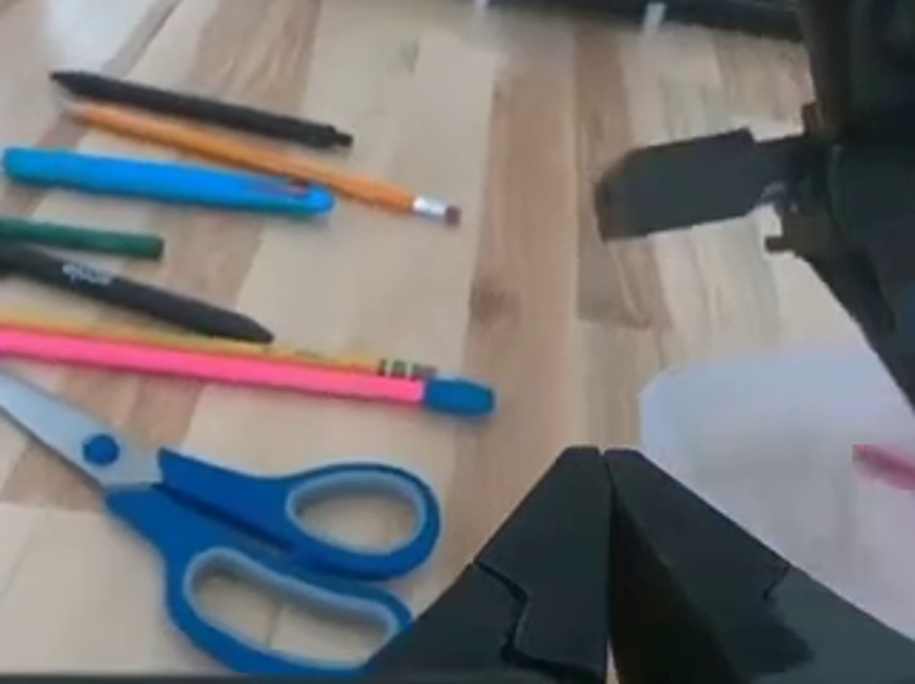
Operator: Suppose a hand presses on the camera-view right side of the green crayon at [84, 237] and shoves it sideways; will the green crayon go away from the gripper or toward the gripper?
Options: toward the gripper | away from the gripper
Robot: away from the gripper
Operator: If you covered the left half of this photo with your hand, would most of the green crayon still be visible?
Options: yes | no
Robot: no
